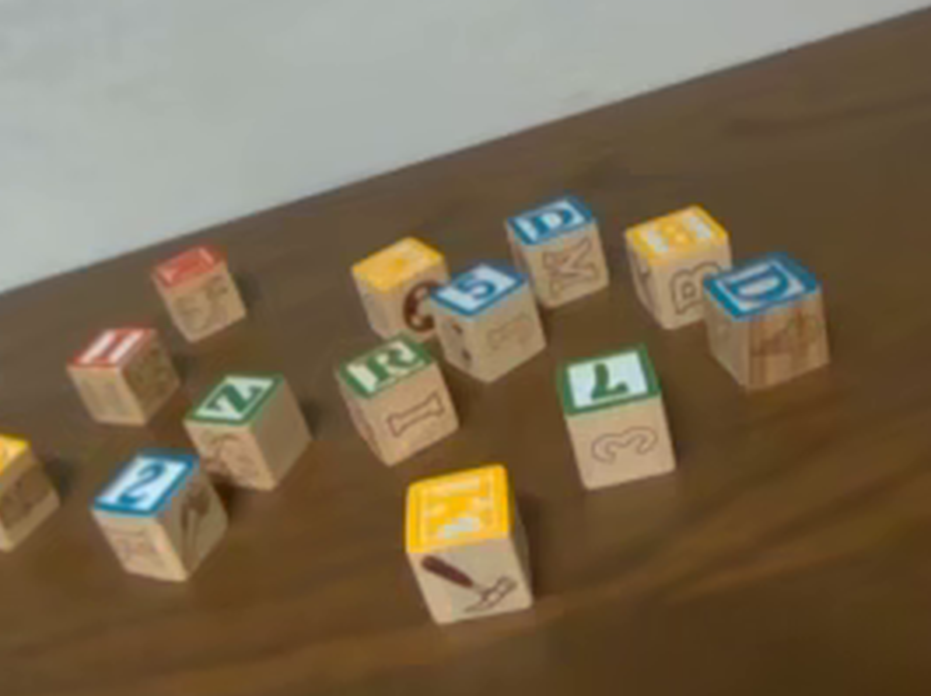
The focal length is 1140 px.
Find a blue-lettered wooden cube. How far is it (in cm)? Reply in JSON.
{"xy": [764, 295], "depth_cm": 37.1}
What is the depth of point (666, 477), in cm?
35.9
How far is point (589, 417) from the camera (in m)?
0.353
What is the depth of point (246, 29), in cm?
58.2
